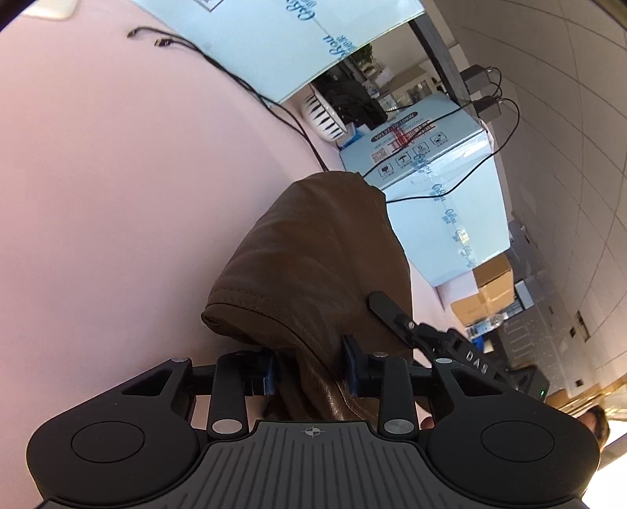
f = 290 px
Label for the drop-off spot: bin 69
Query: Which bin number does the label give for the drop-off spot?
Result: The label gives bin 69.
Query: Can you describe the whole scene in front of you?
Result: A black gripper is holding a piece of brown, leather-like material over a pale pink surface. Behind it are light blue boxes with printed markings, some black cables and a second dark gripper or arm. A tiled ceiling, a cardboard box and part of a person's head can be seen further back.
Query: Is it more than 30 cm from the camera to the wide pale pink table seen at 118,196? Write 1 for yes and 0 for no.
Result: 0
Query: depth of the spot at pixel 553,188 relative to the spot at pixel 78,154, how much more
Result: 276.7 cm
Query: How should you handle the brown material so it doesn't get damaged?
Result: Grip it gently and move it slowly so that it doesn't crease or tear.
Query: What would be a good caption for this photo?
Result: A robot gripper grasps a brown, leather-like item on a pale pink surface.
